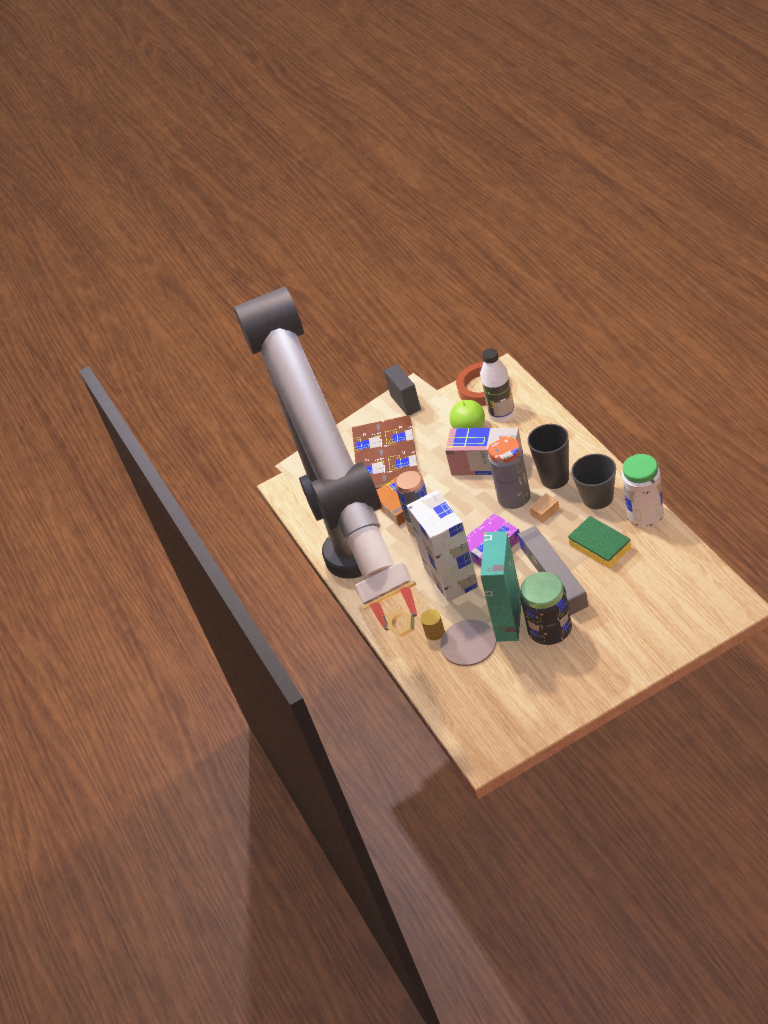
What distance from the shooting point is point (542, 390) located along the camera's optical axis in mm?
2949

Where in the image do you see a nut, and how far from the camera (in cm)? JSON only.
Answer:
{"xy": [394, 617], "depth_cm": 233.4}

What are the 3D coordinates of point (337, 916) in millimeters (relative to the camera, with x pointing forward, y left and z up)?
(3007, 96, -833)

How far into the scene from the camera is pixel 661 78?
4849 mm

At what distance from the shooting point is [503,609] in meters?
2.472

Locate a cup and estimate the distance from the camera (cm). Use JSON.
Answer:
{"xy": [595, 479], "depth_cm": 272.5}

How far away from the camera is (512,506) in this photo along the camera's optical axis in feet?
8.967

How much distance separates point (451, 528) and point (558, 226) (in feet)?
7.065

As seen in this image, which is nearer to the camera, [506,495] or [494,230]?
[506,495]

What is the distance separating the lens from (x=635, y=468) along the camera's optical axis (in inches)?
101.16

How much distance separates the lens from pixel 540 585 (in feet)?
8.064

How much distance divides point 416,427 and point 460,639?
0.562 meters

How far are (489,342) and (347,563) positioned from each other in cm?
158.8

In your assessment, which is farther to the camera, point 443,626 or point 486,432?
point 486,432

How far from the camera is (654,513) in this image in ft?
8.591

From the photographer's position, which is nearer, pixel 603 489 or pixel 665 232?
pixel 603 489

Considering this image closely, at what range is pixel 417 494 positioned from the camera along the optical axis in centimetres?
265.9

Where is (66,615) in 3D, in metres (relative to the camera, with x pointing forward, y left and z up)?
(3.745, 0.815, -0.266)

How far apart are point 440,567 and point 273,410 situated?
1662 mm
